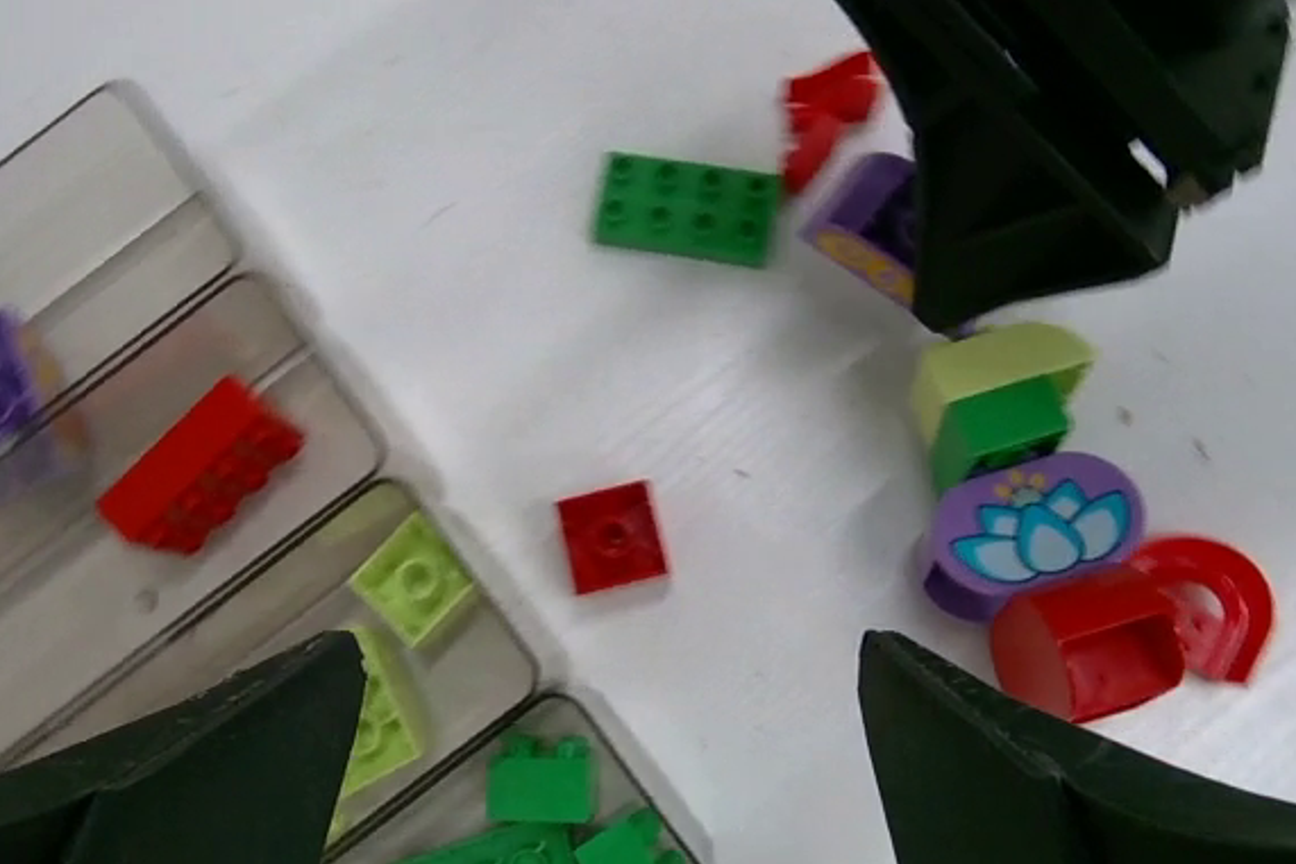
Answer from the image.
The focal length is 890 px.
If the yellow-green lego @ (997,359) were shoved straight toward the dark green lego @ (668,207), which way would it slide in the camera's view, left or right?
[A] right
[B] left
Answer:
[B]
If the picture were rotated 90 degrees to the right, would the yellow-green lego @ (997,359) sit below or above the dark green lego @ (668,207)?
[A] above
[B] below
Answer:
[B]
